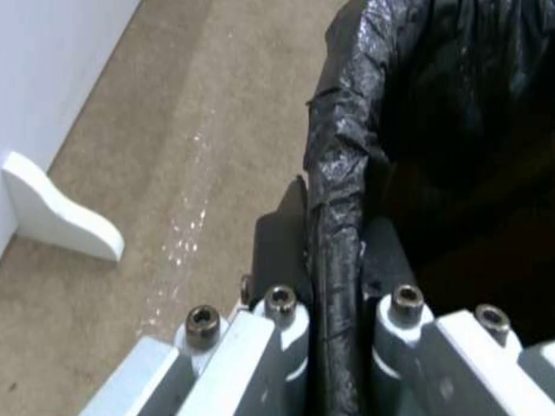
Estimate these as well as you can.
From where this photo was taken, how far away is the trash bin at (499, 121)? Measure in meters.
0.168 meters
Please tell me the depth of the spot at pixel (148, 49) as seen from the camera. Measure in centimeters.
79.1 centimeters
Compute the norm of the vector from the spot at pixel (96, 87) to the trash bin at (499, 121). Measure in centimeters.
69.3 centimeters
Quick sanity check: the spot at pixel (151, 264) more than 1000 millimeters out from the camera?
No
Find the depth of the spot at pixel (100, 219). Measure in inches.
21.0 inches
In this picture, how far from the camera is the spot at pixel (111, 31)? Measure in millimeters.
712 millimeters
